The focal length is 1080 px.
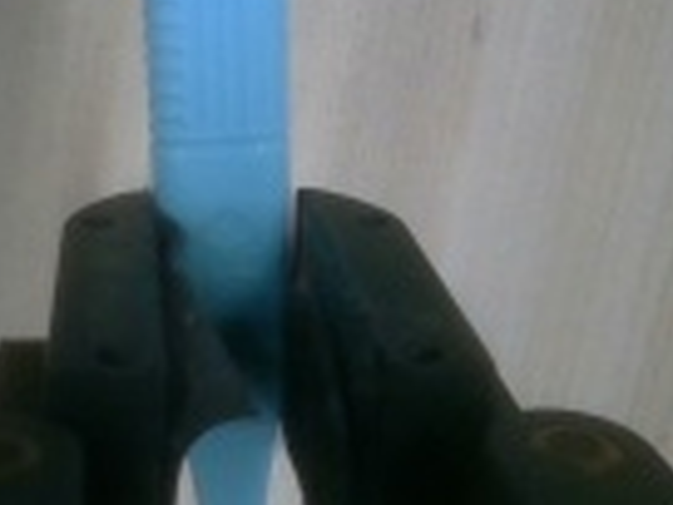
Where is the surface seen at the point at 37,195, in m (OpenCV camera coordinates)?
(-0.047, -0.009, 0.164)

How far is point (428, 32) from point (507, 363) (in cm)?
5.9

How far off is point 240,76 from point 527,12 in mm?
103

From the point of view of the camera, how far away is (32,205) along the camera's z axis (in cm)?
16.5

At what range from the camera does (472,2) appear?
0.172m

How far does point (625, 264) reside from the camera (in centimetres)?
19.2

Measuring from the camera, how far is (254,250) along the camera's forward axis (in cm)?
8.8

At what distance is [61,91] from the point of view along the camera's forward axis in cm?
16.0

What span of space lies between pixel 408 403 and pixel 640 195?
0.417 ft

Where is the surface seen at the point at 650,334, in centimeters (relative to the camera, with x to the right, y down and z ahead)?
(5.2, 1.4, 19.7)

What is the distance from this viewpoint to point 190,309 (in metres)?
0.085

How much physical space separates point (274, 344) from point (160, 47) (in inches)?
1.08

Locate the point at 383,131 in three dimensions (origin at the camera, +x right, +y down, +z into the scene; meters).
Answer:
(0.007, -0.019, 0.174)

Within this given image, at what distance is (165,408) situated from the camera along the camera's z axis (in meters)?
0.072

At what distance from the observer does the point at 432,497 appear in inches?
2.86

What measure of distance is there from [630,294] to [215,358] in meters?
0.123

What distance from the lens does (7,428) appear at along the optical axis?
0.213 feet

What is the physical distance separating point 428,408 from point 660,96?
0.415ft
